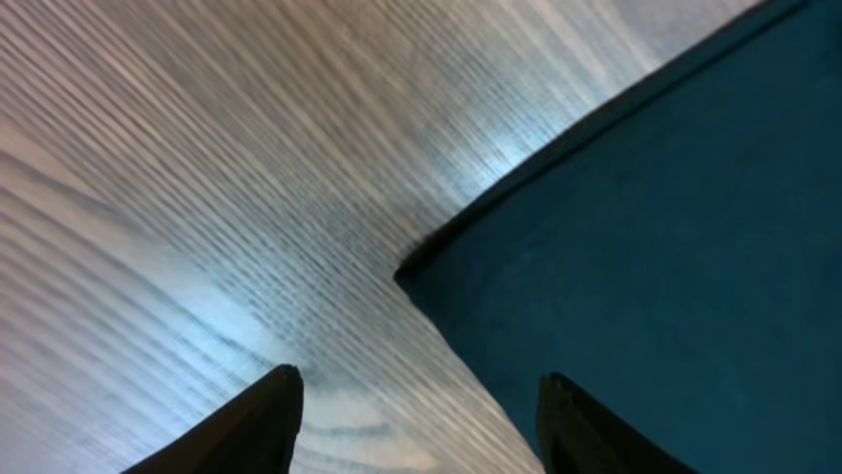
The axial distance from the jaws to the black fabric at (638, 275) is 0.06 m.
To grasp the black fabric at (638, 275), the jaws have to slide right.
